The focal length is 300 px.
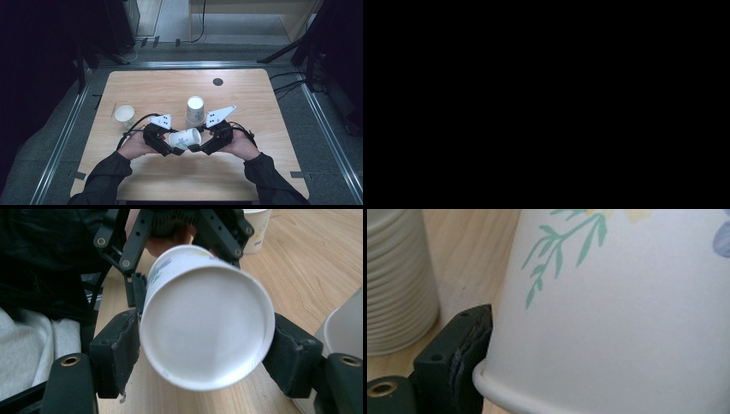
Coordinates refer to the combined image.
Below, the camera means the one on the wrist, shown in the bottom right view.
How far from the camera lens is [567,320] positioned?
0.063 metres

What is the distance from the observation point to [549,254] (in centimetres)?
6.7

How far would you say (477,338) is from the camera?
0.282 feet

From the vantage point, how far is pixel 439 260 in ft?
0.753

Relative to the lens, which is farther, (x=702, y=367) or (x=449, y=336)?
(x=449, y=336)

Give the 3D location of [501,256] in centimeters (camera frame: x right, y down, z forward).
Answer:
(-3.7, -4.3, 24.3)

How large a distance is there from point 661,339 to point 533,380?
28 mm

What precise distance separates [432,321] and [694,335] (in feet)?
0.570

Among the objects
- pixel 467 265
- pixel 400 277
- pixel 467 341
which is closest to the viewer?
pixel 467 341

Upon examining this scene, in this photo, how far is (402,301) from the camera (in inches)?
6.23

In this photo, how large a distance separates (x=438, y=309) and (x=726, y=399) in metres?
0.185

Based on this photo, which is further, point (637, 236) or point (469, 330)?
point (469, 330)

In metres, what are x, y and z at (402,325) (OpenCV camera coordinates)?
(-0.082, 0.008, 0.173)

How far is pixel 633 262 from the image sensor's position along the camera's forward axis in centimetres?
6.0

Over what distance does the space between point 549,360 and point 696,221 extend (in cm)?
4.2

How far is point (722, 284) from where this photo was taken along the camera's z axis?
0.062 metres

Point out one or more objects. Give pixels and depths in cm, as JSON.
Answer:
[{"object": "cup", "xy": [628, 306], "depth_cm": 6.0}]

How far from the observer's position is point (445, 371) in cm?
7.0
